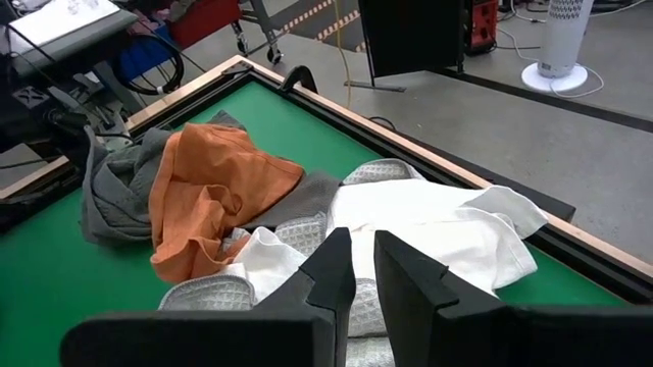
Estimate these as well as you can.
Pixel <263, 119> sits 64.4 cm from the camera.
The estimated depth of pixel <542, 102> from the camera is 178.8 cm.
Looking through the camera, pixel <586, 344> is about 3.6 cm away.
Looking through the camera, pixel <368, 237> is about 31.5 cm away.
